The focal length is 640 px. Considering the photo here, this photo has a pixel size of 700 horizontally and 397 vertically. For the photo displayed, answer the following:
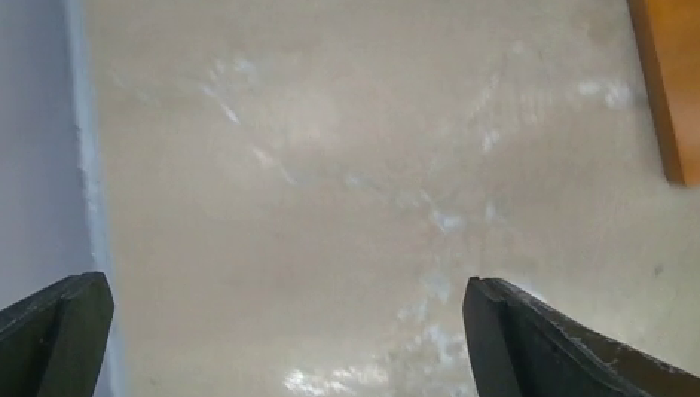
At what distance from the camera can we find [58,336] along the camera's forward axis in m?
0.12

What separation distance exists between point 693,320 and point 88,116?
13.94 inches

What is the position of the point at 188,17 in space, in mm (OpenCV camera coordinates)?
(-89, -99, 343)

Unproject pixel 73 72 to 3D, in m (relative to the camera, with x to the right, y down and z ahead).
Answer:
(-0.154, -0.070, 0.347)

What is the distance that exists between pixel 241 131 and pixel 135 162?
0.06 metres

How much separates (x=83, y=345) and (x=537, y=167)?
276mm

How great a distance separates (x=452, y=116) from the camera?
350mm

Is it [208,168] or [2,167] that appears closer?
[2,167]

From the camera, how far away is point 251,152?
0.35 meters

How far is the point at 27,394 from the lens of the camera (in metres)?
0.10

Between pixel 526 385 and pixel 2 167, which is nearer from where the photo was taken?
pixel 526 385

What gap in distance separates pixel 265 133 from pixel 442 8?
0.12 metres

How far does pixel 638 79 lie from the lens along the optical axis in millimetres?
347

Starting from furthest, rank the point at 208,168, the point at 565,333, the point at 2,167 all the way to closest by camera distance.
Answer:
the point at 208,168 > the point at 2,167 > the point at 565,333

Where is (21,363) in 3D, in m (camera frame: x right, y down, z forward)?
(-0.053, 0.027, 0.101)

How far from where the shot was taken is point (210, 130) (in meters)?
0.35

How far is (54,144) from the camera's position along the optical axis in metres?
0.34

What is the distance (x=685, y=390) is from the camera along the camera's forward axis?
3.30 inches

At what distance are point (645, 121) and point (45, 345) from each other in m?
0.33

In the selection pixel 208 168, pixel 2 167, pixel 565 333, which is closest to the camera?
pixel 565 333

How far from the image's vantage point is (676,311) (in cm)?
36.3

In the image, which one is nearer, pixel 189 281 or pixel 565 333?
pixel 565 333

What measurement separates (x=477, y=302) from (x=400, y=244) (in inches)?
8.46
